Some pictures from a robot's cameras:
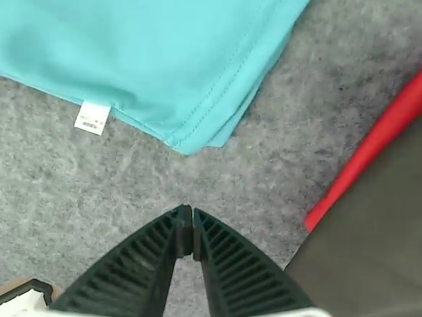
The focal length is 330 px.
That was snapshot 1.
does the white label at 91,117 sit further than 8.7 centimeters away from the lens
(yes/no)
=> Yes.
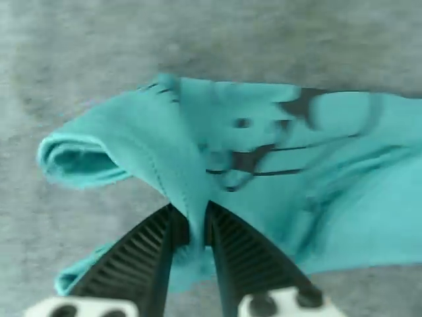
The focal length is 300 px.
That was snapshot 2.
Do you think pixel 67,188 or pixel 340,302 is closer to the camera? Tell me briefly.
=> Pixel 67,188, it seems.
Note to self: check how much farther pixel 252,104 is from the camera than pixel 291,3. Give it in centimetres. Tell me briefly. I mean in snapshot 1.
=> About 2.9 centimeters.
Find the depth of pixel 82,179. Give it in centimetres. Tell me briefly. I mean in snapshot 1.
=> About 21.5 centimeters from the camera.
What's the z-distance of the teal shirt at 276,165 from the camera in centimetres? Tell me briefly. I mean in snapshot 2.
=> The camera is 19.0 centimeters from the teal shirt at 276,165.
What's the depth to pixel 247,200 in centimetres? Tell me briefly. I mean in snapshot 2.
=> Around 19.3 centimeters.
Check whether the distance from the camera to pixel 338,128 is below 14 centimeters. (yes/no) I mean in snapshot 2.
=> No.
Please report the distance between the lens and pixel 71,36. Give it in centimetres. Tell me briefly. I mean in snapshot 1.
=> Approximately 17.5 centimeters.
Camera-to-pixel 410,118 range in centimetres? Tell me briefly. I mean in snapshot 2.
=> It's about 18.6 centimeters away.
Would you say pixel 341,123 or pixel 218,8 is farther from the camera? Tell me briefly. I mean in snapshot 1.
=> Pixel 341,123 is more distant.
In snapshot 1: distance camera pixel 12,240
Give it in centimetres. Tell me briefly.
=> 23.9 centimeters from the camera.
